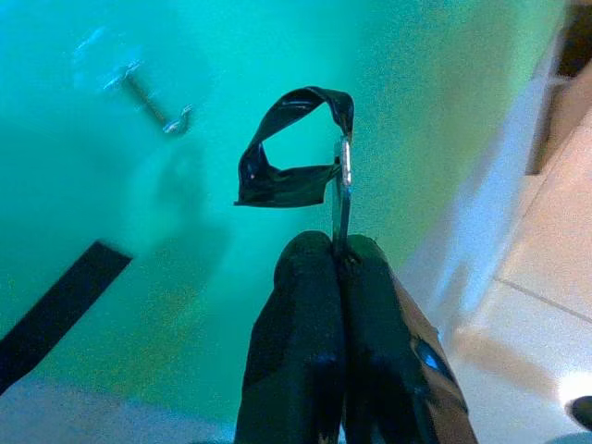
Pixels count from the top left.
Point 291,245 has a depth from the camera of 0.089 meters.
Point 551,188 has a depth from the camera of 0.895 meters.
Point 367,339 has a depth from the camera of 0.062 meters.
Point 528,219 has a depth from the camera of 0.884 meters.
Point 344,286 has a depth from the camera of 0.075 meters.
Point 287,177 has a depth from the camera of 0.107 meters.
